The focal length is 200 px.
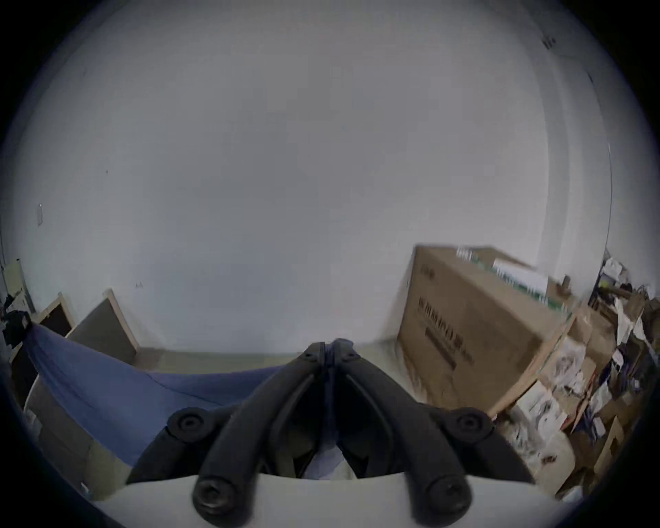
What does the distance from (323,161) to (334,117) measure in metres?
0.16

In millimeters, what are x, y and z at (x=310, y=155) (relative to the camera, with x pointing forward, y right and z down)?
(570, -63, -352)

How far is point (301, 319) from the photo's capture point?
2.608ft

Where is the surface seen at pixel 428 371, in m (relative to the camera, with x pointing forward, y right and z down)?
(0.650, 0.400, 0.433)

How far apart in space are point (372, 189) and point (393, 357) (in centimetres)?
75.8

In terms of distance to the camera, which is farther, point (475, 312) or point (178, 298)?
point (178, 298)

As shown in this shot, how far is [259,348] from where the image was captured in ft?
2.67

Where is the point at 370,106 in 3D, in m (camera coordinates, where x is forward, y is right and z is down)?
(0.520, 0.140, -0.545)

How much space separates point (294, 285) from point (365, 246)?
30.7 cm

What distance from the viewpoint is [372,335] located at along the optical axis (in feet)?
2.95

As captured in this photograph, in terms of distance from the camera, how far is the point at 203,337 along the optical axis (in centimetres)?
74.7

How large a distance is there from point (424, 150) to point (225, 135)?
70.9cm

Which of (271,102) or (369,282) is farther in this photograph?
(369,282)

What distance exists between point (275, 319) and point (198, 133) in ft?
2.52

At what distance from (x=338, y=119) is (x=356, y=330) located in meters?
0.86

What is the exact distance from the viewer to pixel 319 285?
0.75 m

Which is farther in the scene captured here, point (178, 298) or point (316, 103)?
point (178, 298)

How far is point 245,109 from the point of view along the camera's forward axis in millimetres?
465

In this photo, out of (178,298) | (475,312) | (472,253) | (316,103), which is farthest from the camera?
(472,253)

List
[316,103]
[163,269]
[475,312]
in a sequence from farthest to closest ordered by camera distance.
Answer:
1. [163,269]
2. [316,103]
3. [475,312]

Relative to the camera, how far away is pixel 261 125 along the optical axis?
0.50 metres

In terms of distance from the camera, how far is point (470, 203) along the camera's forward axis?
0.70m

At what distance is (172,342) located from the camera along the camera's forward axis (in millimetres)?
729
